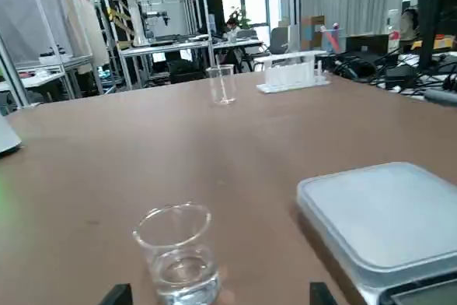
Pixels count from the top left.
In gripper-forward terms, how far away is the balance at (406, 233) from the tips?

0.087 meters

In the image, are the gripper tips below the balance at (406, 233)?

Yes

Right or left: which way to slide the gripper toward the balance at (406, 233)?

Right

